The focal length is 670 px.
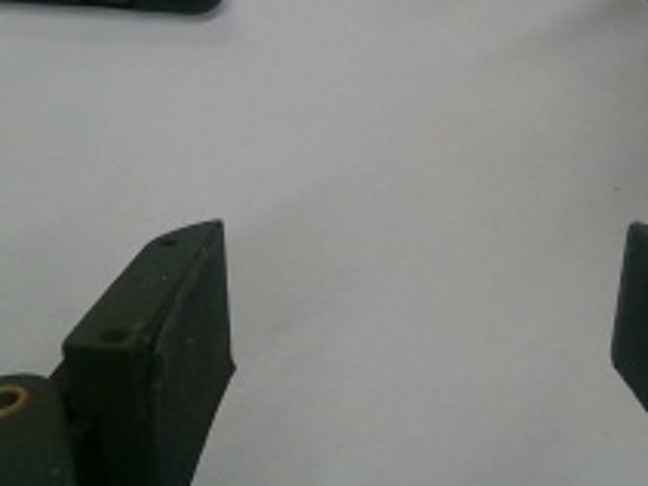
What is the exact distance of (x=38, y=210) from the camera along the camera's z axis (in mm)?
166

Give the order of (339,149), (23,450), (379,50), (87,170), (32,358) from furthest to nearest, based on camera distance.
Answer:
(379,50)
(339,149)
(87,170)
(32,358)
(23,450)

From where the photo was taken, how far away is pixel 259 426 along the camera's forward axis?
0.520 feet

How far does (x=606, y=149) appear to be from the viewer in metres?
0.255

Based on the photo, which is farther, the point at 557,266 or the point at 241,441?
the point at 557,266

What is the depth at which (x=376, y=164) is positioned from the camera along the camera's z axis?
21.0 centimetres

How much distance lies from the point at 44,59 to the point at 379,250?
10.6cm

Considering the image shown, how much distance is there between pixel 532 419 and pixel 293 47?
13.8 centimetres

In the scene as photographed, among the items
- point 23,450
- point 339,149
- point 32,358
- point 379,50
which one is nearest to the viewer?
point 23,450

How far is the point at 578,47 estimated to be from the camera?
280 millimetres

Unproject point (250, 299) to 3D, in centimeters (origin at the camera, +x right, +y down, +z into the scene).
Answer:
(-1.9, 1.5, 17.3)

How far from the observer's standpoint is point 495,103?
9.61 inches

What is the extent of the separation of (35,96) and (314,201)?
79mm

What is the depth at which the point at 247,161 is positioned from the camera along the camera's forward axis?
0.194m

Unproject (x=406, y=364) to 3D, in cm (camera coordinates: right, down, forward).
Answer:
(2.3, 3.3, 18.0)

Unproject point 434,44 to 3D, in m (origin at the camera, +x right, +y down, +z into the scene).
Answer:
(0.041, -0.073, 0.248)

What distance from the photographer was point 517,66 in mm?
259

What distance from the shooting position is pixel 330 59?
0.225 meters

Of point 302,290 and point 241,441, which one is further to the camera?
point 302,290

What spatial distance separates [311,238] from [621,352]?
0.323ft

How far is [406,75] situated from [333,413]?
0.125 meters

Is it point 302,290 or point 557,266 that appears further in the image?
point 557,266

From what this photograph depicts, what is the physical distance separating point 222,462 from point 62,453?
3.73 inches
